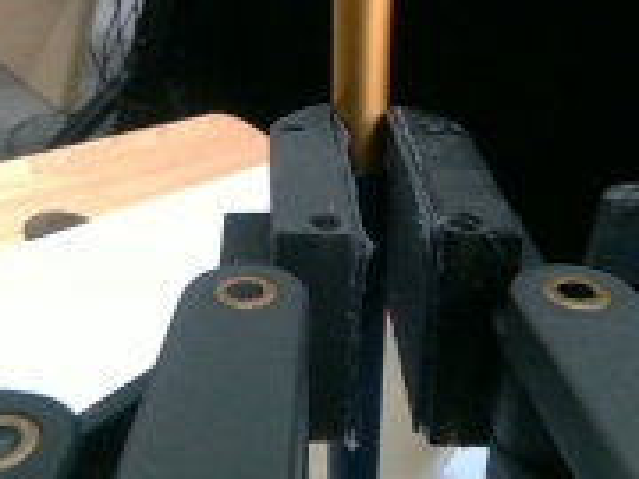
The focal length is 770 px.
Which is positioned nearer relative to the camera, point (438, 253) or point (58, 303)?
point (438, 253)

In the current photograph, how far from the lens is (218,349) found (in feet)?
0.225

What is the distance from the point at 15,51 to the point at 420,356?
2.166m

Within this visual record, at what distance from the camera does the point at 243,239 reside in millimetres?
97

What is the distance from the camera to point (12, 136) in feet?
5.940

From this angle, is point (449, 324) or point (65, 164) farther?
point (65, 164)

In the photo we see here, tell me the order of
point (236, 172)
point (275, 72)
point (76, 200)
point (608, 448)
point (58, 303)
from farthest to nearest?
point (275, 72), point (236, 172), point (76, 200), point (58, 303), point (608, 448)

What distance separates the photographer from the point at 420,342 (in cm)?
8.8

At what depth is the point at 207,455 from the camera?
5.6 cm

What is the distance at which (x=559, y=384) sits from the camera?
6.6 centimetres

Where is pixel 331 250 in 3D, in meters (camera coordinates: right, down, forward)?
(0.001, 0.001, 0.085)

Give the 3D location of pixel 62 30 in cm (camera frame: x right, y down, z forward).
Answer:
(-65.1, -52.9, 187.6)

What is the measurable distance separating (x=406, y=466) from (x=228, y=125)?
0.422 meters

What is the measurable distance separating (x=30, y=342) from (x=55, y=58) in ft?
5.682

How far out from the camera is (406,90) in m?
1.327

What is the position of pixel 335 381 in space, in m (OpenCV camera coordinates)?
(0.002, 0.016, 0.092)

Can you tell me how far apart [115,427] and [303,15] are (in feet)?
4.557

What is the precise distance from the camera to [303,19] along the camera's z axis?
4.567 feet

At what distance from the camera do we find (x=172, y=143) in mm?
605

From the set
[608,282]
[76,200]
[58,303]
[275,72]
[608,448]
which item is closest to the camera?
[608,448]

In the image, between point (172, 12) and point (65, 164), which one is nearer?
point (65, 164)

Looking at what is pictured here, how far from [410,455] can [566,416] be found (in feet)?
0.805
